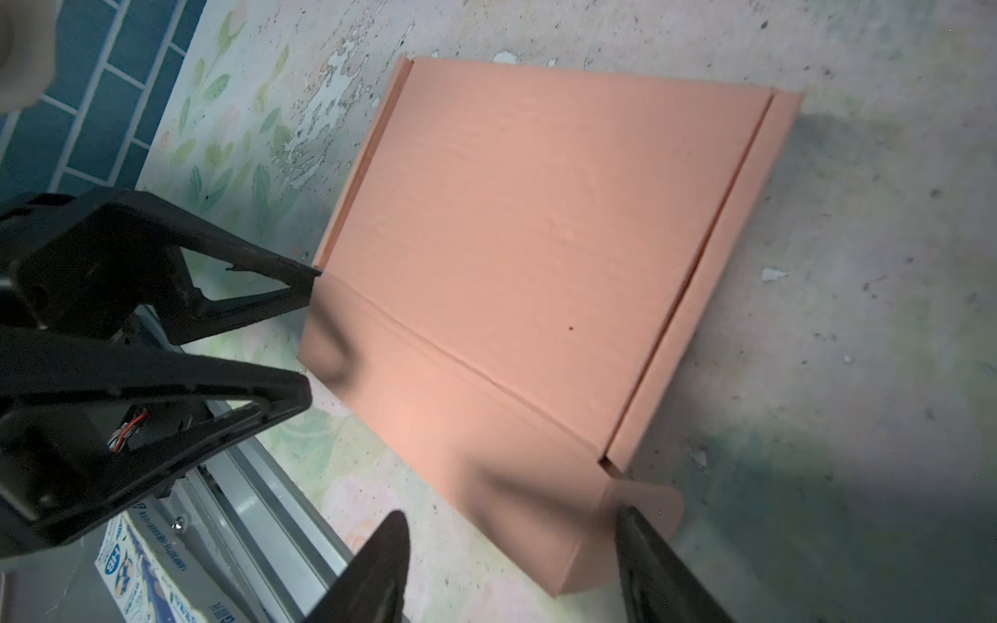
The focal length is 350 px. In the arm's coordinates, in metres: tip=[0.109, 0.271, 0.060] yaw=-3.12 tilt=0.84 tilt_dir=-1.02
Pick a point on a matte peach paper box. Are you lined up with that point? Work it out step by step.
Matte peach paper box: at (548, 198)
Spot straight below the gripper: (520, 517)
Offset right in the picture ≈ 0.014 m
Offset up in the picture ≈ 0.091 m
Picture right, in the arm's axes = (cos(yaw), sin(yaw)) = (cos(-3.12), sin(-3.12)) = (-1.000, -0.022)
Picture up, in the arm's axes = (-sin(yaw), cos(yaw)) = (0.022, -1.000)
Move = offset right * picture right + offset up * picture up = 0.014 * (-1.000, -0.022) + 0.091 * (0.022, -1.000) = (-0.012, -0.091) m
New position = tip + move = (0.109, 0.271) + (-0.012, -0.091) = (0.097, 0.180) m
Length of the move = sqrt((-0.012)^2 + (-0.091)^2) = 0.092 m
Lined up (within 0.02 m)? 0.092 >= 0.02, so no
